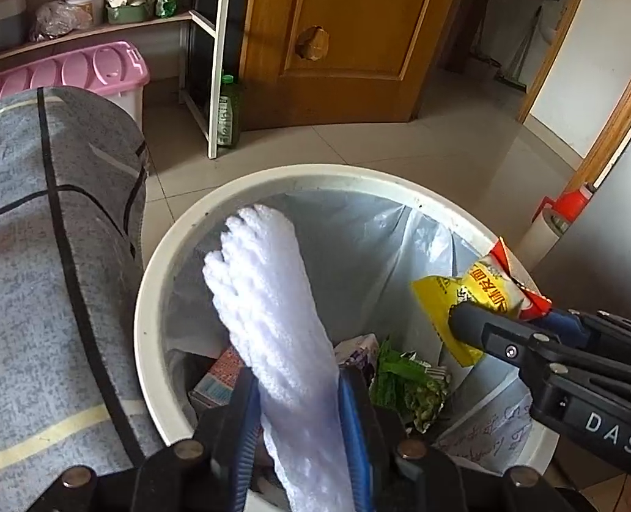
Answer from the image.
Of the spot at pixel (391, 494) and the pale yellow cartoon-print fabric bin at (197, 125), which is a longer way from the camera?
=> not in this picture
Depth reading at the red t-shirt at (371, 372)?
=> no red t-shirt in view
Which one is more in the foreground, the white trash bin at (156, 300) or the spot at pixel (515, 29)?
=> the white trash bin at (156, 300)
Estimate the camera's range to the spot at pixel (571, 254).
=> 56.4 centimeters
